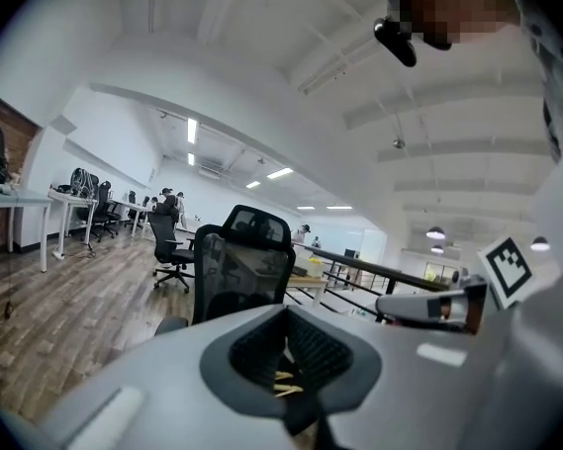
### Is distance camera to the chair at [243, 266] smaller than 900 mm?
yes

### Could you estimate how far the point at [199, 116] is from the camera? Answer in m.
roughly 1.435 m

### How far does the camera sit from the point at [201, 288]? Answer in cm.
roughly 55.8 cm

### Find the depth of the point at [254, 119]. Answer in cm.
roughly 174.9 cm

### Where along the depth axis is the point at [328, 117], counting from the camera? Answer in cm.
roughly 246.1 cm

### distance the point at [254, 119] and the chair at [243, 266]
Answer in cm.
roughly 194.7 cm

